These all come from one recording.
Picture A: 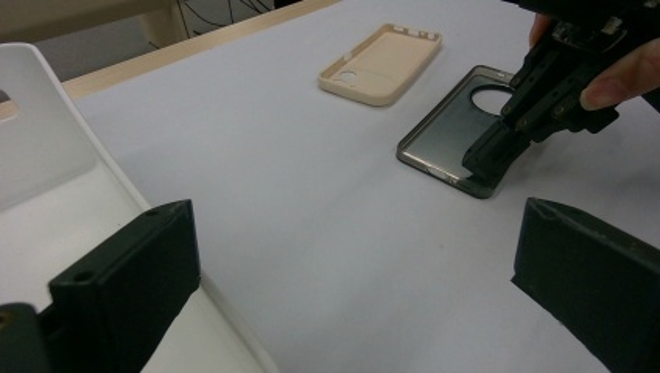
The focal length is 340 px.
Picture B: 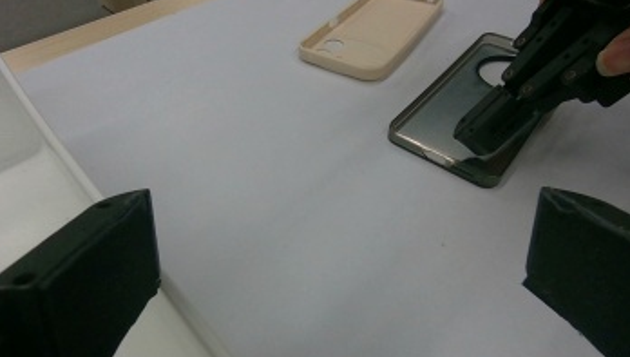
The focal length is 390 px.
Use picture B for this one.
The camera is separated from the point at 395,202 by 23.6 centimeters.
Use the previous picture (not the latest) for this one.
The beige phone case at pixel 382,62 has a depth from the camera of 38.0 centimeters.
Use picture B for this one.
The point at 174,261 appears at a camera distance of 20.7 centimeters.
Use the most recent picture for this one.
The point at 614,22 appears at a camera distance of 19.3 centimeters.
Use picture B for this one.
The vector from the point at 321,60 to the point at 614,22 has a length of 20.2 centimeters.
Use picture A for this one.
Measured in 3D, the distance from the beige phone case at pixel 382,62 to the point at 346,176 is 18.5 centimeters.
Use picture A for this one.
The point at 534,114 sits 21.5 centimeters from the camera.
